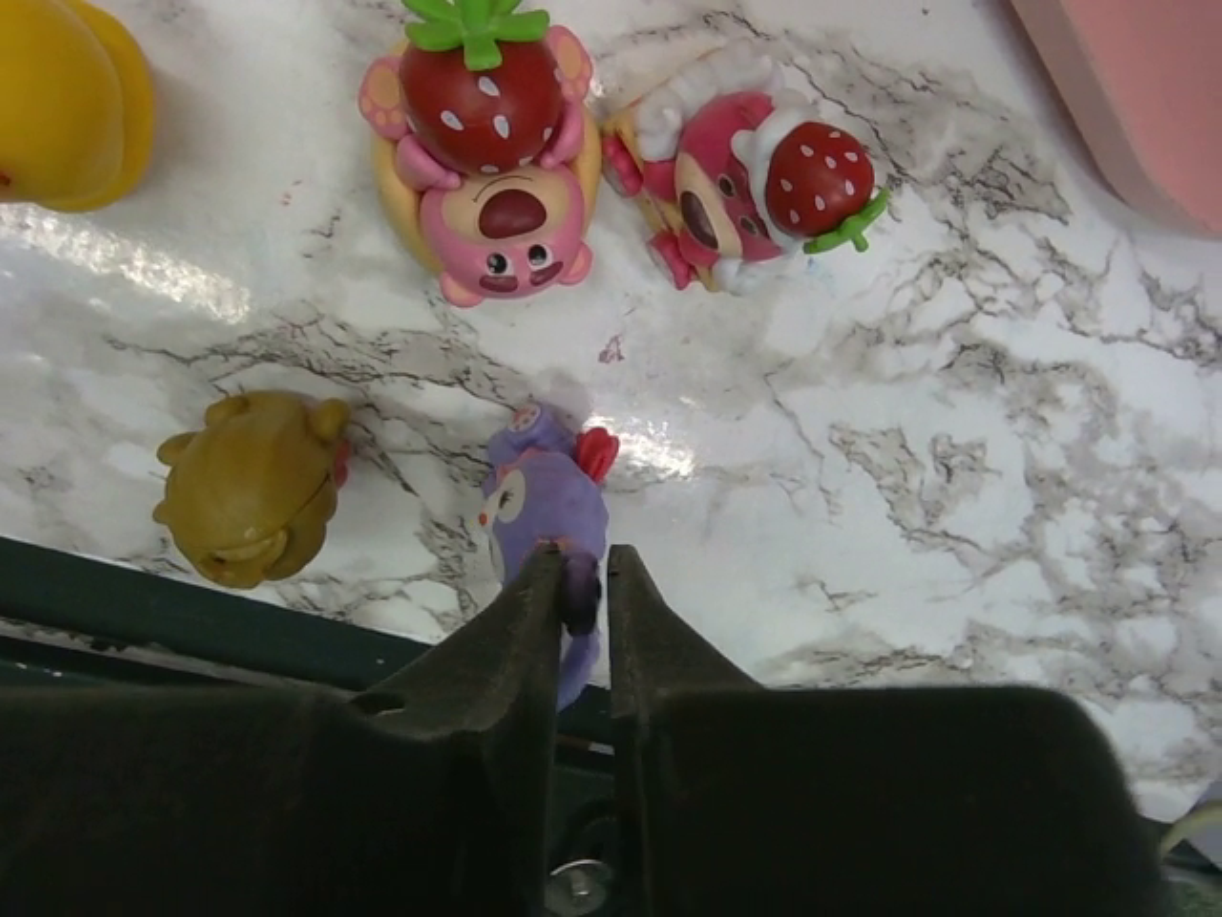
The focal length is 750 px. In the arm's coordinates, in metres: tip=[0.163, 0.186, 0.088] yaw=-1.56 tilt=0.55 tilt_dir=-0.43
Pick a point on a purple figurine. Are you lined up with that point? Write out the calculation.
Purple figurine: pixel (548, 469)
Where the gripper would land: (585, 561)
Gap right in the picture: about -0.002 m
Gap up in the picture: about 0.009 m
Picture right, in the arm's axes = (cos(yaw), sin(yaw)) = (cos(-1.56), sin(-1.56)) = (0.011, -1.000)
Picture up, in the arm's axes = (-sin(yaw), cos(yaw)) = (1.000, 0.011)
Move = gap right * picture right + gap up * picture up = -0.002 * (0.011, -1.000) + 0.009 * (1.000, 0.011) = (0.009, 0.002) m
Goal = tip + move = (0.163, 0.186) + (0.009, 0.002) = (0.172, 0.188) m
Length of the move = sqrt(0.009^2 + 0.002^2) = 0.009 m
Lined up (within 0.02 m)? 0.009 < 0.02, so yes
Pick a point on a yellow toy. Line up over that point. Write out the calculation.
Yellow toy: pixel (256, 478)
Where the gripper would land: (585, 561)
Gap right in the picture: about -0.064 m
Gap up in the picture: about 0.014 m
Picture right, in the arm's axes = (cos(yaw), sin(yaw)) = (cos(-1.56), sin(-1.56)) = (0.011, -1.000)
Picture up, in the arm's axes = (-sin(yaw), cos(yaw)) = (1.000, 0.011)
Move = gap right * picture right + gap up * picture up = -0.064 * (0.011, -1.000) + 0.014 * (1.000, 0.011) = (0.013, 0.064) m
Goal = tip + move = (0.163, 0.186) + (0.013, 0.064) = (0.176, 0.250) m
Length of the move = sqrt(0.013^2 + 0.064^2) = 0.065 m
Lined up before moving (within 0.02 m)? 0.065 >= 0.02, so no
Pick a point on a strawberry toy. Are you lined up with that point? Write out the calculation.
Strawberry toy: pixel (482, 81)
Where the gripper would land: (585, 561)
Gap right in the picture: about -0.012 m
Gap up in the picture: about 0.088 m
Picture right, in the arm's axes = (cos(yaw), sin(yaw)) = (cos(-1.56), sin(-1.56)) = (0.011, -1.000)
Picture up, in the arm's axes = (-sin(yaw), cos(yaw)) = (1.000, 0.011)
Move = gap right * picture right + gap up * picture up = -0.012 * (0.011, -1.000) + 0.088 * (1.000, 0.011) = (0.088, 0.013) m
Goal = tip + move = (0.163, 0.186) + (0.088, 0.013) = (0.251, 0.199) m
Length of the move = sqrt(0.088^2 + 0.013^2) = 0.089 m
Lined up (within 0.02 m)? 0.089 >= 0.02, so no
